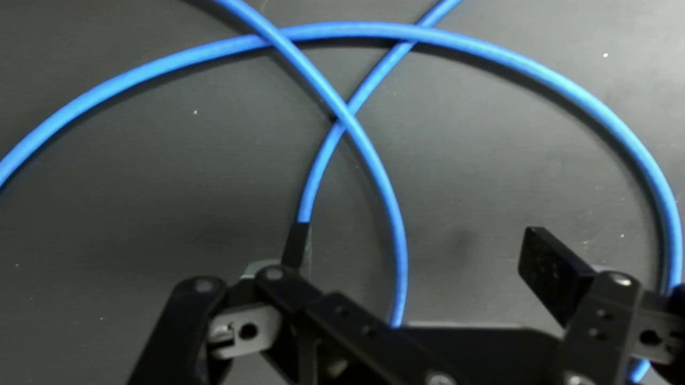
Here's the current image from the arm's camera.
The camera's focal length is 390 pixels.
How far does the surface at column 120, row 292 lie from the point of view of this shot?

Around 187 mm.

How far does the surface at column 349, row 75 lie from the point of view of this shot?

Around 169 mm.

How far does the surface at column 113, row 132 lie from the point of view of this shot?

Around 170 mm.

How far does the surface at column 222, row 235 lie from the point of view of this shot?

Around 184 mm.

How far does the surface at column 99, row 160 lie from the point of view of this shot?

Around 172 mm.

